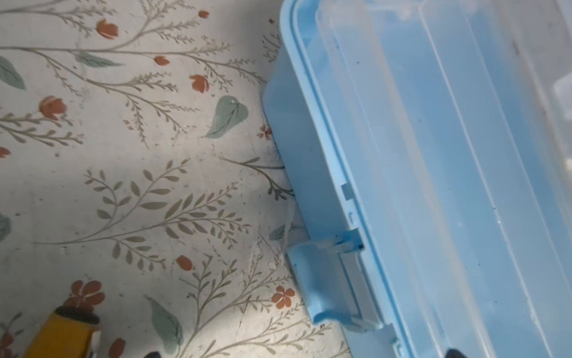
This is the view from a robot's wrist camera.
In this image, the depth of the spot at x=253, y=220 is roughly 18.2 cm.
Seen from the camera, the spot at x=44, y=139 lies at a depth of 15.7 cm.
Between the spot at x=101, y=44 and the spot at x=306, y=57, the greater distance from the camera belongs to the spot at x=101, y=44.
